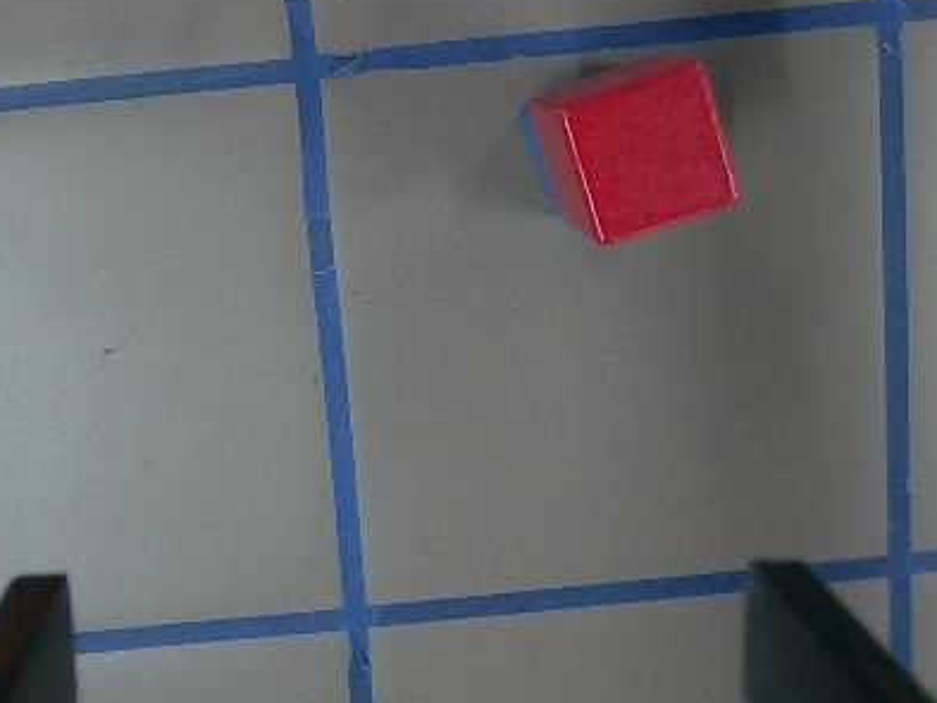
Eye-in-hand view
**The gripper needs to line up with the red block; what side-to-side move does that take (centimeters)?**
right 8.8

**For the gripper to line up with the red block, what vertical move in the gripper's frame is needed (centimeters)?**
up 5.3

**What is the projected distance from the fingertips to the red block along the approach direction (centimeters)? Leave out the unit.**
20.7

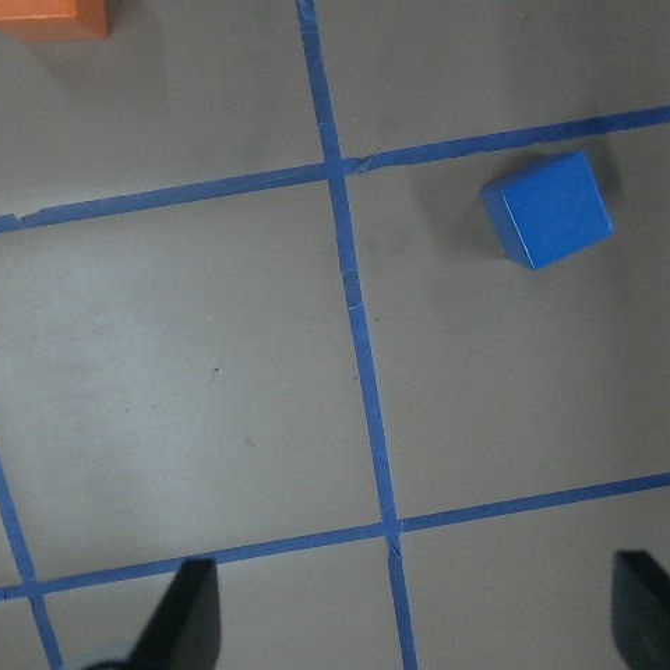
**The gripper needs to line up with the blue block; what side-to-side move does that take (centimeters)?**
right 8.6

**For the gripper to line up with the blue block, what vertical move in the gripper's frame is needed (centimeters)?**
up 10.4

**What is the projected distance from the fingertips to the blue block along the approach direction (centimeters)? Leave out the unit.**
20.0

